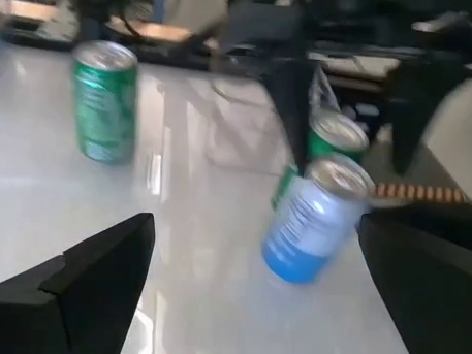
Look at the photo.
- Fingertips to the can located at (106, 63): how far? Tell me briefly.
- That's about 11.1 inches.
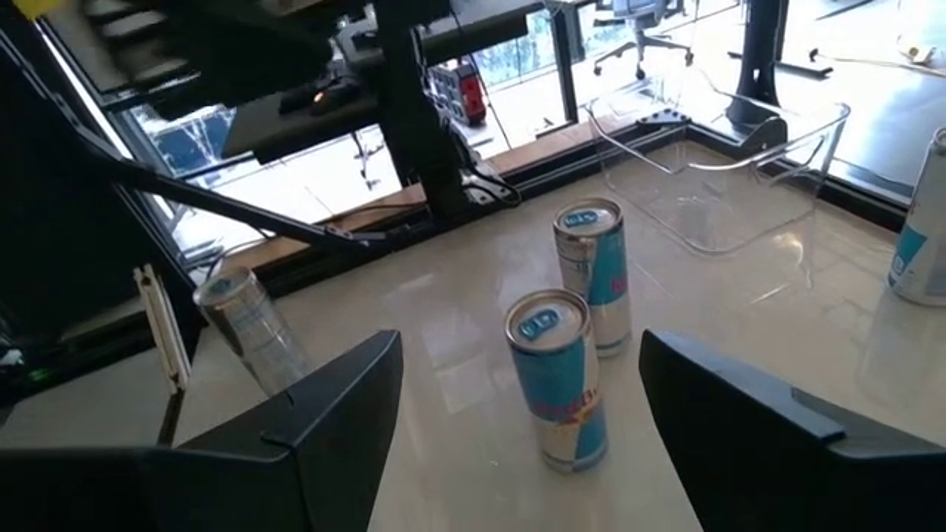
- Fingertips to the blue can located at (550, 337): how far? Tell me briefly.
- That's about 6.8 inches.
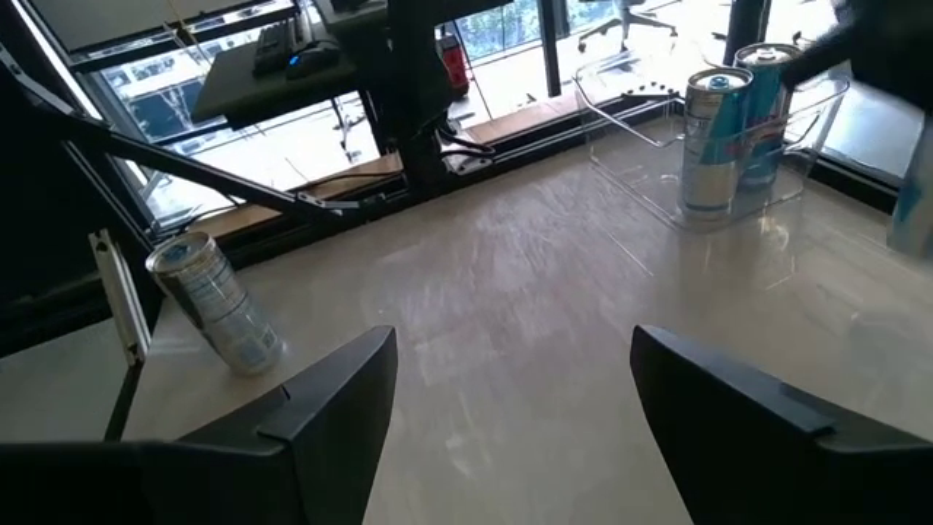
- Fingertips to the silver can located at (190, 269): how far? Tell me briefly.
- That's about 13.8 inches.
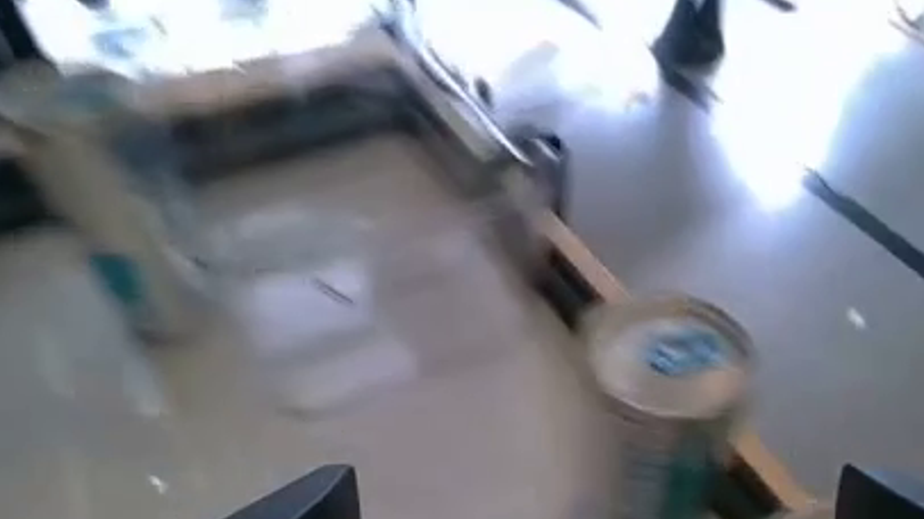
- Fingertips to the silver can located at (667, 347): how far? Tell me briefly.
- That's about 4.8 inches.
